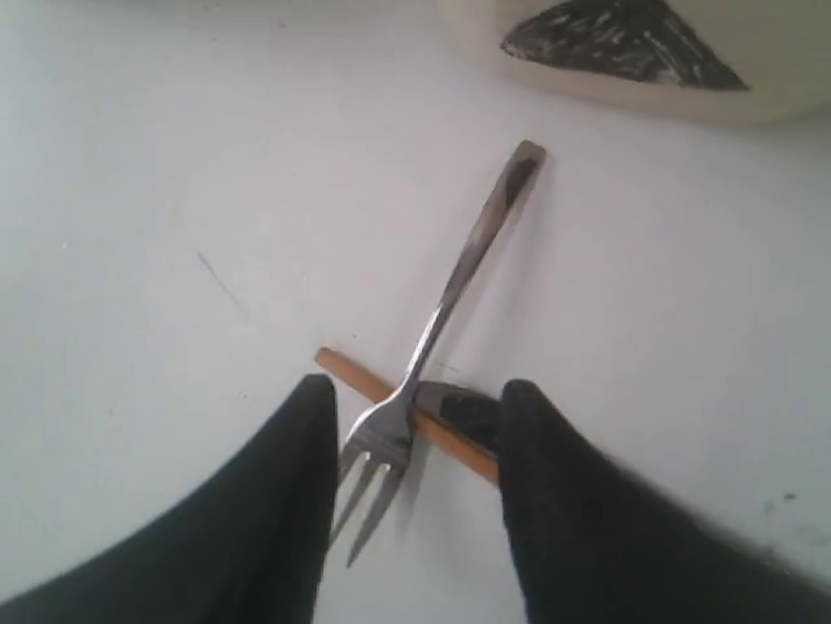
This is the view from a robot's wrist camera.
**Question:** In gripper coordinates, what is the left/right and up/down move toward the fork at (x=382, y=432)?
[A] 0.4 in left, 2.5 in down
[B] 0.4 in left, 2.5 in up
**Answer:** A

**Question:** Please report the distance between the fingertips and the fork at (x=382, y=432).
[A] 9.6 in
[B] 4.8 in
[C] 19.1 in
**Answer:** B

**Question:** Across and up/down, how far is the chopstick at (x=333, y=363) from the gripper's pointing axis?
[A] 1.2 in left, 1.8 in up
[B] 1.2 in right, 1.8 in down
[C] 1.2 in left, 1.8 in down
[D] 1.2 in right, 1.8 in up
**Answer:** C

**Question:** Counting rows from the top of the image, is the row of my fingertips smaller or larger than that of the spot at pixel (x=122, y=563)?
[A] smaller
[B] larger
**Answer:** A

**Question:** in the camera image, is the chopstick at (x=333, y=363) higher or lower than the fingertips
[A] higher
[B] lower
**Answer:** A

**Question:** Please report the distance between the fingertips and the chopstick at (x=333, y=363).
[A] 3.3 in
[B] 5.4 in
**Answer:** B

